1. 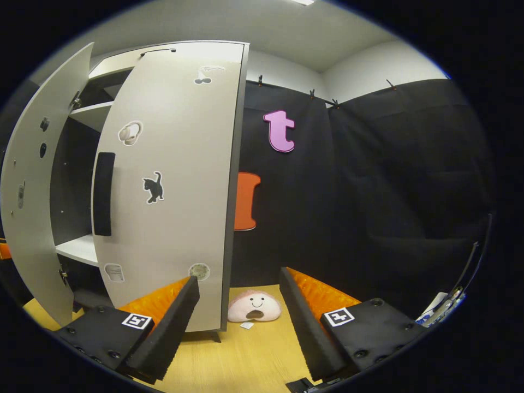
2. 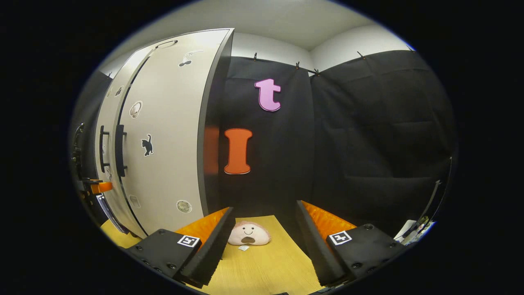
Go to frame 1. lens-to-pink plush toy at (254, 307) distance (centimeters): 51
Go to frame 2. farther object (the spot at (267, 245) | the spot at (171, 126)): spot at (267, 245)
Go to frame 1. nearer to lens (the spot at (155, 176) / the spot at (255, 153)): spot at (155, 176)
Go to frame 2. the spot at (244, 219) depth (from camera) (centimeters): 78
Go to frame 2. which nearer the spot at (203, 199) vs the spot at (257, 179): spot at (203, 199)
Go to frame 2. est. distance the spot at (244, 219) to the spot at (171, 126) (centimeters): 80
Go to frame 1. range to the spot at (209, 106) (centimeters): 31
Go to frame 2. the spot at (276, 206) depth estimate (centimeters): 87
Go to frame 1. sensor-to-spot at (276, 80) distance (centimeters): 109
